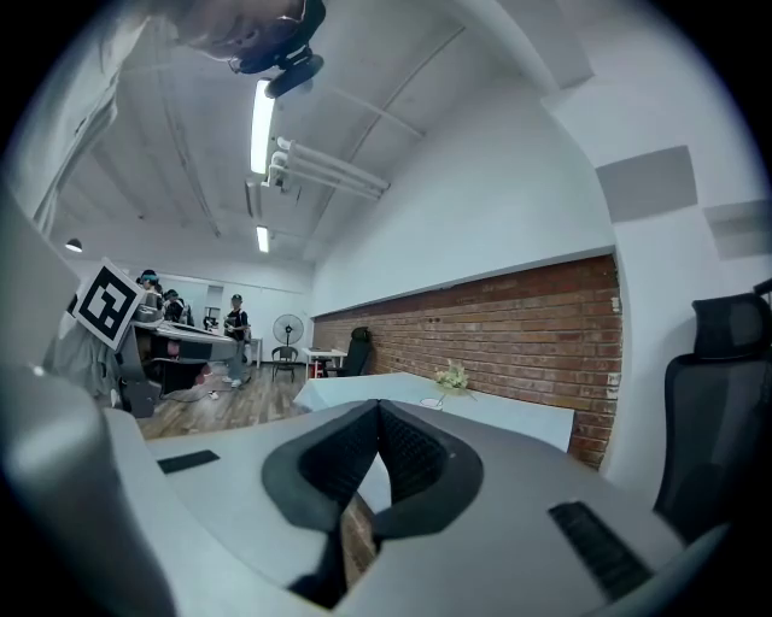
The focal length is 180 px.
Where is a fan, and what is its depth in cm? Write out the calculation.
Location: (287, 328)
Endpoints: (277, 340), (299, 318)
Apparent size = sqrt((299 - 277)^2 + (340 - 318)^2) = 31 px
Actual size ≈ 78.0 cm
Distance from the camera = focal length * actual size / apparent size = 180 * 78.0 / 31 = 452.9 cm
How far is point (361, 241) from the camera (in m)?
2.384
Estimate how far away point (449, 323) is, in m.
1.210
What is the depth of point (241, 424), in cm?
140.3
